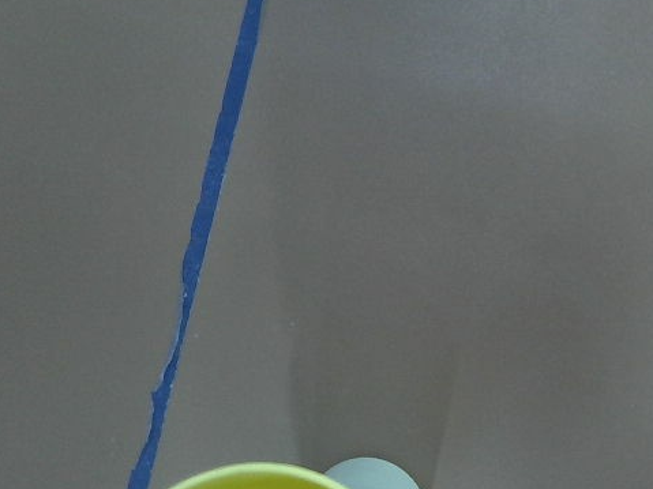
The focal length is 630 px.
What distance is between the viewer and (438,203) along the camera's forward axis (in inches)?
12.31

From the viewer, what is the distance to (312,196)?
318 mm

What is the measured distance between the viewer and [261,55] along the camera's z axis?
1.062 ft

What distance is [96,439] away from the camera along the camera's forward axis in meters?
0.324

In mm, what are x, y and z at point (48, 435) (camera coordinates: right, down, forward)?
(-142, 98, 326)

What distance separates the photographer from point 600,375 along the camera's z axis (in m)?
0.302

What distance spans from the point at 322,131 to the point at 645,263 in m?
0.174

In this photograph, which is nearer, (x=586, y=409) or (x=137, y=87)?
(x=586, y=409)

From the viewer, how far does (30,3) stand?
0.336 meters

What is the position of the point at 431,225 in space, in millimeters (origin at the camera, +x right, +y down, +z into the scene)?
(53, -10, 313)

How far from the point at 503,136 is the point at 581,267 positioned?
76 mm

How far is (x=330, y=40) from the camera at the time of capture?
1.052 feet

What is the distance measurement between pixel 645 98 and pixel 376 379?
193mm

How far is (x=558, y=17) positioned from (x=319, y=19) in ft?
0.390

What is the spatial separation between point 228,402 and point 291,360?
1.51 inches

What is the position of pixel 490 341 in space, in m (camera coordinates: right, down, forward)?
(0.082, 0.048, 0.308)

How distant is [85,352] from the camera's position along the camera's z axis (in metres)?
0.326

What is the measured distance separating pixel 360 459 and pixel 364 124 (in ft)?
0.549

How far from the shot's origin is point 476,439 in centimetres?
30.7

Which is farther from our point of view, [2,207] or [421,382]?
[2,207]

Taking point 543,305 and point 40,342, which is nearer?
point 543,305
